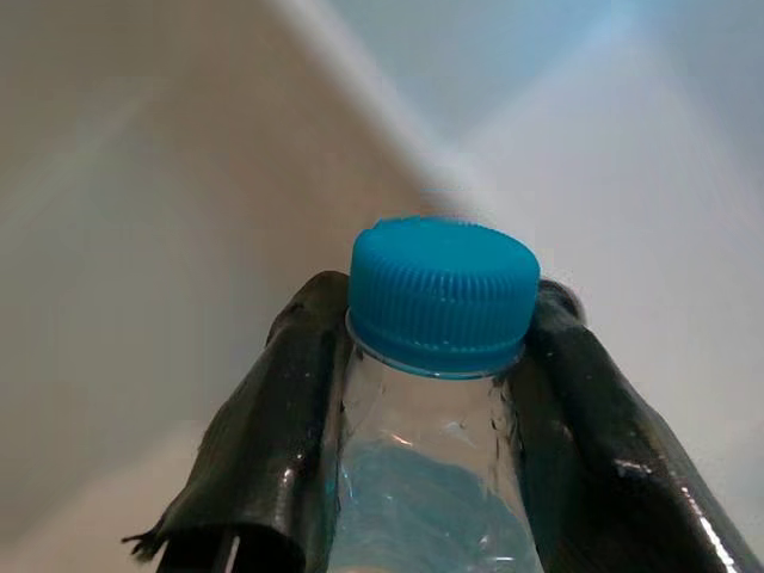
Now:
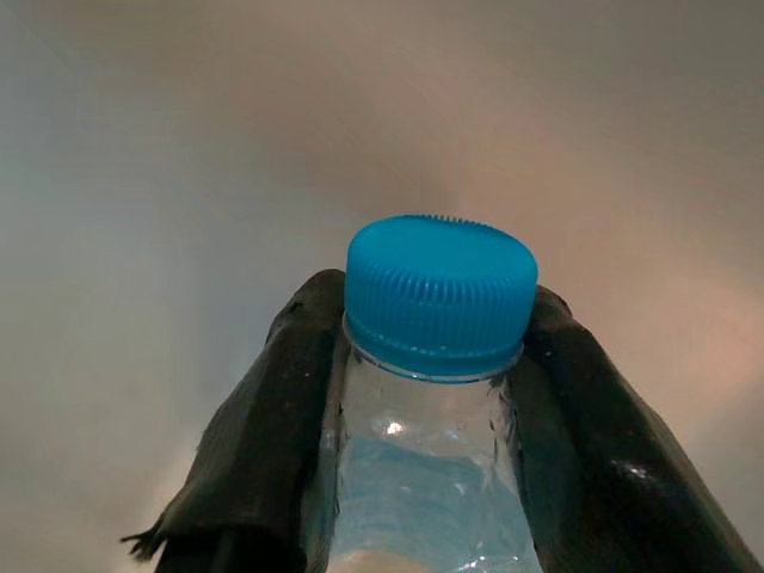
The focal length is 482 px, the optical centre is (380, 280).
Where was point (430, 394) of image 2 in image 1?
moved
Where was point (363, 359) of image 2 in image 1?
moved
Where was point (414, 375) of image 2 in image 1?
moved
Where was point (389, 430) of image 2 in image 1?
moved
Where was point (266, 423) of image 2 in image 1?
on the gripper
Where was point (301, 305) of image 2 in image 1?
on the gripper
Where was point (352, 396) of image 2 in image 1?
moved
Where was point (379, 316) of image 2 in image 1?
moved
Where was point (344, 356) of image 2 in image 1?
on the gripper
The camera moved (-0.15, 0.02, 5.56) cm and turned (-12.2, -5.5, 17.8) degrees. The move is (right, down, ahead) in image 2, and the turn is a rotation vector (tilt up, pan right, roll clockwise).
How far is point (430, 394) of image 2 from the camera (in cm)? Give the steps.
Same point in image 1: it moved, so can't triangulate
Estimated depth ≈ 7.0 cm
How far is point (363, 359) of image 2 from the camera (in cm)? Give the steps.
Same point in image 1: it moved, so can't triangulate
Estimated depth ≈ 7.2 cm
